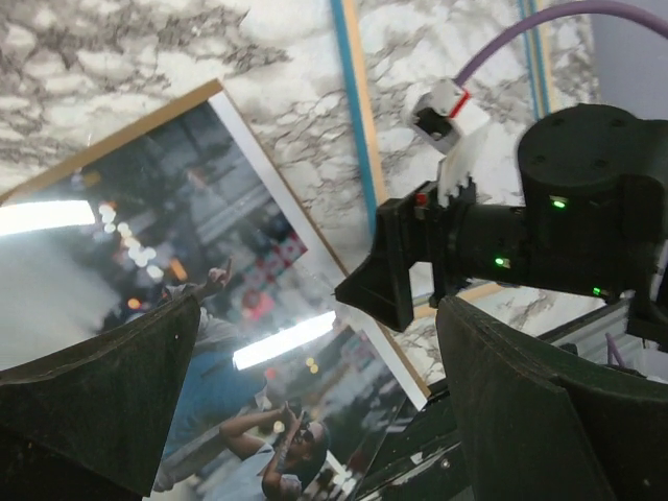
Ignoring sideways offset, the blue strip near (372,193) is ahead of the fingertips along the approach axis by 10.0 in.
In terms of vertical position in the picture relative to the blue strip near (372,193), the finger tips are further down.
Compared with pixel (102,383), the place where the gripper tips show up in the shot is higher.
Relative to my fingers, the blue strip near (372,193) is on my right.
